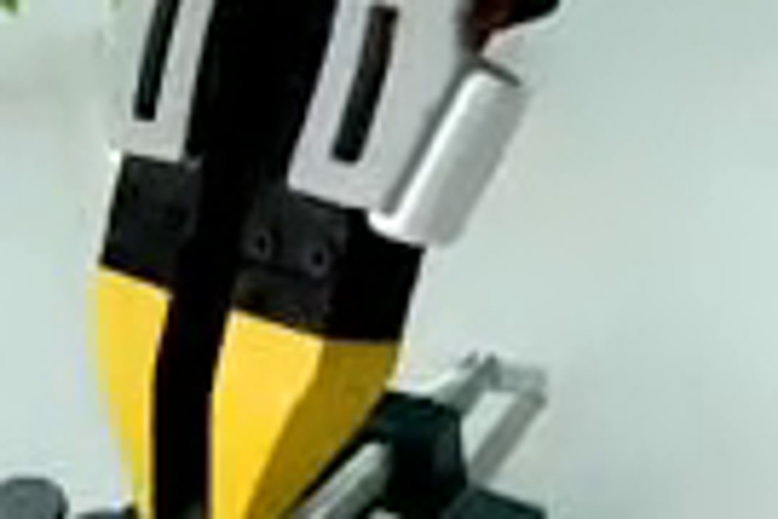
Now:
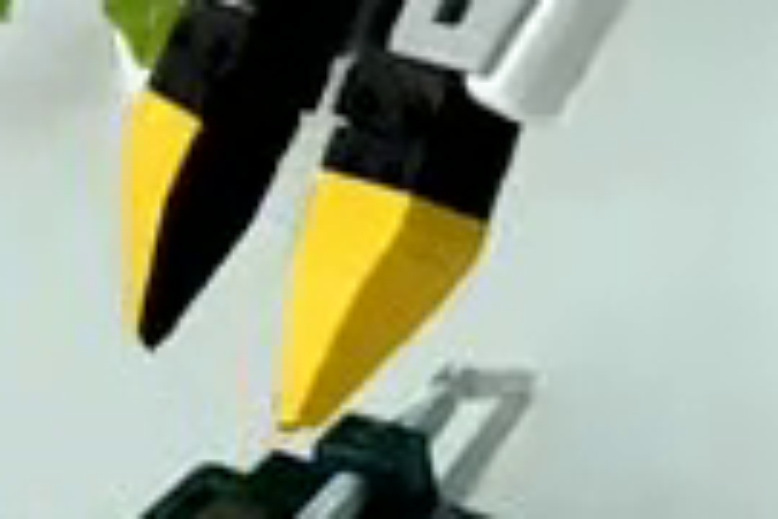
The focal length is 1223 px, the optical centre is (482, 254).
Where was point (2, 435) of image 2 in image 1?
[5, 405]
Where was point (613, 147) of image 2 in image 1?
[608, 178]
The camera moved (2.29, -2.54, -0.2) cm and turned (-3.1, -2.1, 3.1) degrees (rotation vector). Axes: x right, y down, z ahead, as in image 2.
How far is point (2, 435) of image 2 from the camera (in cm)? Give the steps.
In image 1: (5, 405)
Lens distortion: too large to triangulate
Depth ≈ 40.2 cm
